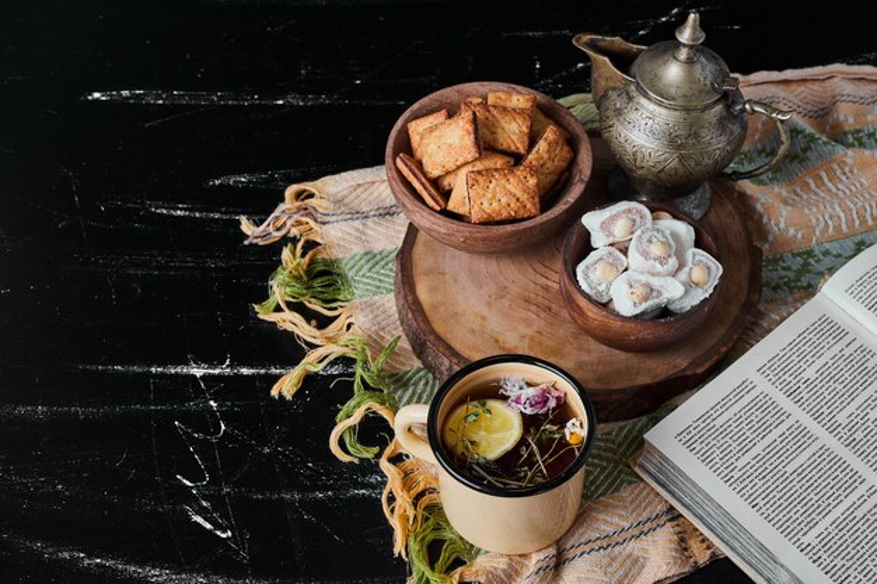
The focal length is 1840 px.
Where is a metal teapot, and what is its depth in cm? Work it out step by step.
Location: (671, 111)
Opposite edges: (576, 35), (755, 175)
Size in the image = sqrt((755 - 576)**2 + (175 - 35)**2) = 227 px
Actual size ~ 15.5 cm
Depth = focal length * actual size / size in the image = 1840 * 15.5 / 227 = 125.6 cm
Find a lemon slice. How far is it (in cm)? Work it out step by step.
Location: (482, 429)
Opposite edges: (442, 436), (523, 423)
Size in the image = sqrt((523 - 442)**2 + (436 - 423)**2) = 82 px
Actual size ~ 5.2 cm
Depth = focal length * actual size / size in the image = 1840 * 5.2 / 82 = 116.7 cm
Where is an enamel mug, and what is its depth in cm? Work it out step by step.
Location: (488, 500)
Opposite edges: (457, 371), (538, 548)
Size in the image = sqrt((538 - 457)**2 + (548 - 371)**2) = 195 px
Actual size ~ 12.2 cm
Depth = focal length * actual size / size in the image = 1840 * 12.2 / 195 = 115.1 cm
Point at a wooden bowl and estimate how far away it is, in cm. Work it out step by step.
Location: (492, 233)
Opposite edges: (384, 163), (583, 192)
Size in the image = sqrt((583 - 384)**2 + (192 - 163)**2) = 201 px
Actual size ~ 13.6 cm
Depth = focal length * actual size / size in the image = 1840 * 13.6 / 201 = 124.5 cm
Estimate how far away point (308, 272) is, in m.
1.348
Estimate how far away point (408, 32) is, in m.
1.531
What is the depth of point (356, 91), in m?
1.483
